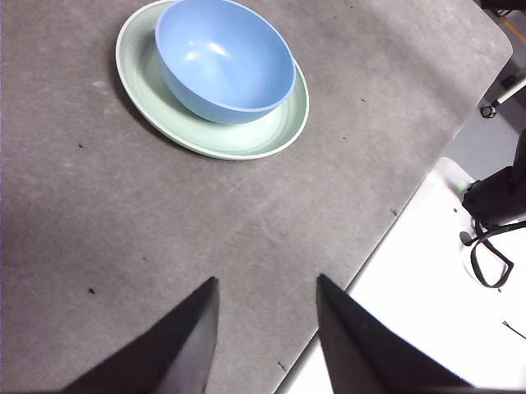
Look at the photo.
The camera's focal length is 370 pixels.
<question>The bowl at x=222, y=58, left of the hand or right of it?
a) right
b) left</question>
<answer>b) left</answer>
<question>how far ahead of the gripper tips is the bowl at x=222, y=58 along its axis
a) 18.5 cm
b) 10.2 cm
c) 5.7 cm
d) 33.4 cm</question>
<answer>d) 33.4 cm</answer>
<question>What vertical offset, in the gripper frame, lies between the bowl at x=222, y=58 and the gripper's approach axis?
a) 7.0 cm down
b) 7.0 cm up</question>
<answer>b) 7.0 cm up</answer>
